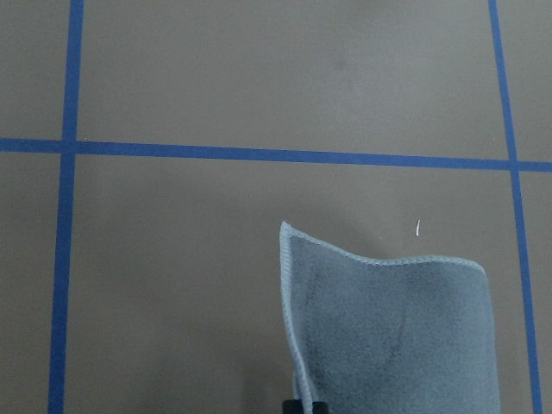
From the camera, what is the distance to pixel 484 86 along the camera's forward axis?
15.78 inches

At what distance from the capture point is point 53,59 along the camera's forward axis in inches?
12.27

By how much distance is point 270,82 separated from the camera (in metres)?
0.350

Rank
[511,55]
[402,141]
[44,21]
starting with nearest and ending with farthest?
[44,21] < [402,141] < [511,55]

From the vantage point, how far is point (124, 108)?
0.319 metres

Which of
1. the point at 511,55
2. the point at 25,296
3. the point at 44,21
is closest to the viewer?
the point at 25,296

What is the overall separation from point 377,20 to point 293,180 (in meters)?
0.181

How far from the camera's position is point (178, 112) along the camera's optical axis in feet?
1.076

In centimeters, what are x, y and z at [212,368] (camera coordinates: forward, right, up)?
(30.7, -4.9, -12.2)

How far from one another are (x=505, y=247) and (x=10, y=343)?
0.419 metres

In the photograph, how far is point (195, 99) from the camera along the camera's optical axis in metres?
0.333

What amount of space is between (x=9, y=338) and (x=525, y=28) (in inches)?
21.75

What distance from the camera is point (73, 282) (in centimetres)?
29.4

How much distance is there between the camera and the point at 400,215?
36.0 centimetres

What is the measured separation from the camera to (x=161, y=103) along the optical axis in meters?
0.326

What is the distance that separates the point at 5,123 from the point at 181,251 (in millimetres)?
161

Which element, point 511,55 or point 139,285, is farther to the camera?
point 511,55

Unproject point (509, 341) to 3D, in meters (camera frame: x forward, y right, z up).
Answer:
(0.366, 0.213, -0.121)

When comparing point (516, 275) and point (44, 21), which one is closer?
point (44, 21)

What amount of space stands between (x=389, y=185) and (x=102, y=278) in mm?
251

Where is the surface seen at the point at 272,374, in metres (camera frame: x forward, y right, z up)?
(0.316, -0.003, -0.130)

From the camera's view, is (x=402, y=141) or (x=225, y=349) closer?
(x=225, y=349)

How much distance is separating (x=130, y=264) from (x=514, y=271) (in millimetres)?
344
